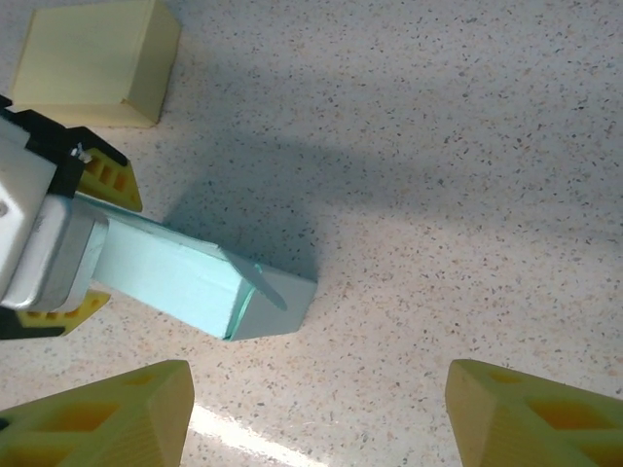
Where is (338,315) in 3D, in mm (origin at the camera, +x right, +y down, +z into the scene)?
(18, 57, 278)

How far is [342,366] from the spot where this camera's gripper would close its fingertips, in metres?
0.19

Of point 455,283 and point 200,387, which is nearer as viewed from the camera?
point 455,283

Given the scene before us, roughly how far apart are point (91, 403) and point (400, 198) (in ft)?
0.79

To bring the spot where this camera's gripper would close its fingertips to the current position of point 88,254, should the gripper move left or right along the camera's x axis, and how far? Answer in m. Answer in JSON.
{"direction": "left", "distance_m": 0.088}

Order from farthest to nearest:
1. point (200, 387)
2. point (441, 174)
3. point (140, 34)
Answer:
point (140, 34)
point (200, 387)
point (441, 174)

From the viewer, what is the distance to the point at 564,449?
0.06 meters

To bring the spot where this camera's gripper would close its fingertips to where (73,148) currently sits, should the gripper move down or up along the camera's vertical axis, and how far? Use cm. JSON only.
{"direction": "up", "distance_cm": 8.0}

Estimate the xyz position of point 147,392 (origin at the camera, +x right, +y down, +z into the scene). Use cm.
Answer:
(-3.2, 3.0, 7.4)

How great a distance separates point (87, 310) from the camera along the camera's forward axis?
22.3 centimetres

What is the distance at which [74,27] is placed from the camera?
35.4cm

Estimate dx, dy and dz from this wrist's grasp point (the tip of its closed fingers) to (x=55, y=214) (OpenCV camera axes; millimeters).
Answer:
(-89, -42, 36)

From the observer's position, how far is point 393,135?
28.9 centimetres

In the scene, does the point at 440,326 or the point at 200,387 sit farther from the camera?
the point at 200,387

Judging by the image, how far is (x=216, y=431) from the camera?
290 mm

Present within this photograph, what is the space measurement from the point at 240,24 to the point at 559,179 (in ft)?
0.97

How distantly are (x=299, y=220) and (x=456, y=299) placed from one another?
0.13m

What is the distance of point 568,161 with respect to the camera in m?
0.25

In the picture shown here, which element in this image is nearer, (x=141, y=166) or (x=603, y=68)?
(x=603, y=68)

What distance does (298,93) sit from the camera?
12.58 inches

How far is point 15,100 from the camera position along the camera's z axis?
0.36 meters

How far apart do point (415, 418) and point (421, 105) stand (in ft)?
0.73

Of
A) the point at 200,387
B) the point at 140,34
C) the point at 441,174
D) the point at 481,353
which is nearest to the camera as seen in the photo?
the point at 481,353

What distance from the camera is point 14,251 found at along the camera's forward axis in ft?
0.40

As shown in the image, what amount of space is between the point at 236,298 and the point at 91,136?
0.384ft

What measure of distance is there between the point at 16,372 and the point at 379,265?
357 mm

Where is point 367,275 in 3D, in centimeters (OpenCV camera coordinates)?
(4.0, 2.8, 27.7)
